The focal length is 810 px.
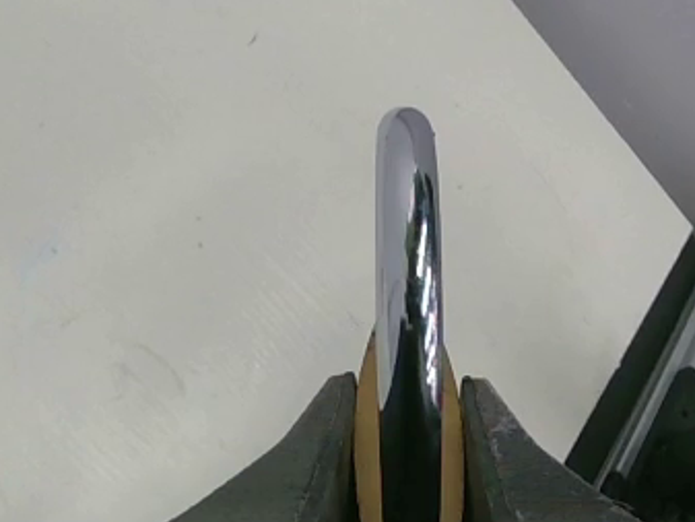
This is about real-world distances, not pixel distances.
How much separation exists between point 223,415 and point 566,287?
0.987 ft

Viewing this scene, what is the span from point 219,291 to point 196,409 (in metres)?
0.068

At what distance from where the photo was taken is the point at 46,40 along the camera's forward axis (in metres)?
0.458

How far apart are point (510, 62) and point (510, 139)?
0.273 ft

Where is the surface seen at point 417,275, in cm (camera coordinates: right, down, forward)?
(1.0, 0.2, 11.5)

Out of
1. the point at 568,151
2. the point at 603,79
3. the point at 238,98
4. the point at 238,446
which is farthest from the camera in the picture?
the point at 603,79

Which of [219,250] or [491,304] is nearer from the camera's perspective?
[219,250]

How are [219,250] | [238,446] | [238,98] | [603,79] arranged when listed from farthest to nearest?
[603,79] → [238,98] → [219,250] → [238,446]

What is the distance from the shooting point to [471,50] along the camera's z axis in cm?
66.1

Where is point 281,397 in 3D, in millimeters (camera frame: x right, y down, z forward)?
(-35, 74, 440)

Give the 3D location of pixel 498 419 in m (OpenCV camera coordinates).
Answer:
(0.022, 0.023, 0.117)

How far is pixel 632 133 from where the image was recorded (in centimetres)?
75.7

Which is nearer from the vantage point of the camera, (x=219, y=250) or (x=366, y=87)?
(x=219, y=250)

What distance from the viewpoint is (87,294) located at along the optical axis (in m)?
0.410

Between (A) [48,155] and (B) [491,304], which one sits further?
(B) [491,304]

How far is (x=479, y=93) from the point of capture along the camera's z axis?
0.645m

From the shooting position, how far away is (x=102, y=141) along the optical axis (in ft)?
1.476

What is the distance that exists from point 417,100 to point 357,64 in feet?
0.171

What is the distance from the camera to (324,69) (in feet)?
1.843

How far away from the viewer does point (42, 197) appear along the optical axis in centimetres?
41.9

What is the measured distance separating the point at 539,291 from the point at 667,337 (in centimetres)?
14.8

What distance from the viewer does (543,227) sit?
0.618 metres

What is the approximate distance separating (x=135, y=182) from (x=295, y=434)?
1.180 ft
